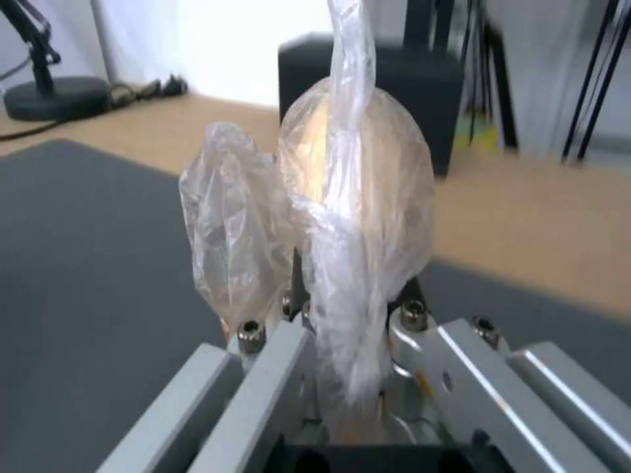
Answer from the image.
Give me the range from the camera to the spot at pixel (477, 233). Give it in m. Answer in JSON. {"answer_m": 0.302}
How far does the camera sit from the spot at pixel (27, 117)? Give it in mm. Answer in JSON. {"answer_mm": 482}
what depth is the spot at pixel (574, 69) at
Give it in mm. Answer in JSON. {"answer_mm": 2051}
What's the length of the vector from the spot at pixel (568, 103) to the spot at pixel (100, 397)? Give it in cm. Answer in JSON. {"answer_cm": 274.0}
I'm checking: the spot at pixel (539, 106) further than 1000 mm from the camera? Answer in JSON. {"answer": true}
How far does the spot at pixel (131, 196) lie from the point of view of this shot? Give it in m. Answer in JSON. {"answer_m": 0.331}
